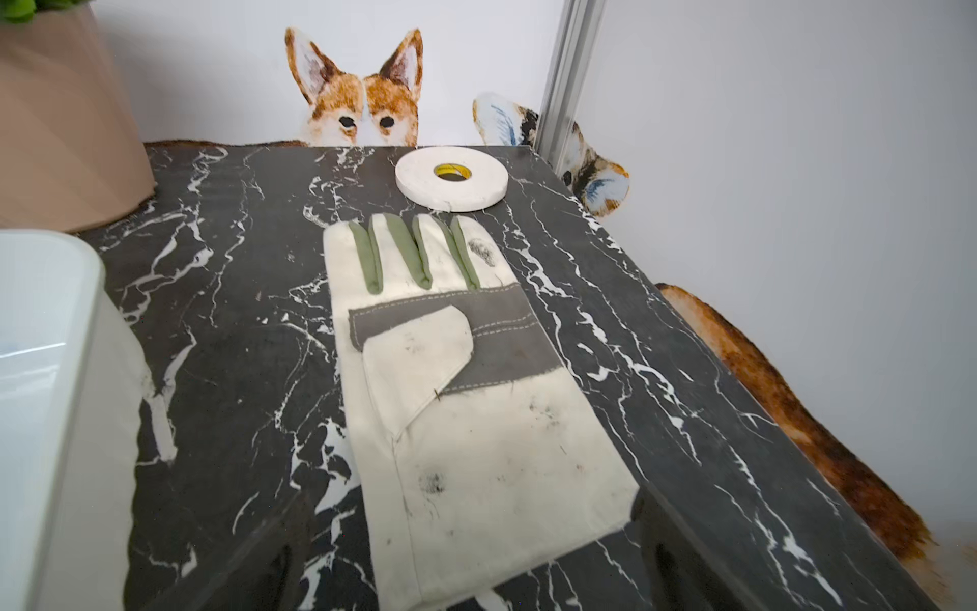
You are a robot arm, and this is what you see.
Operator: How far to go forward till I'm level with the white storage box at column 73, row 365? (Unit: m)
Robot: about 0.034 m
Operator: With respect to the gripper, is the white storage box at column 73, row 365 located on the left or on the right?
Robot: left
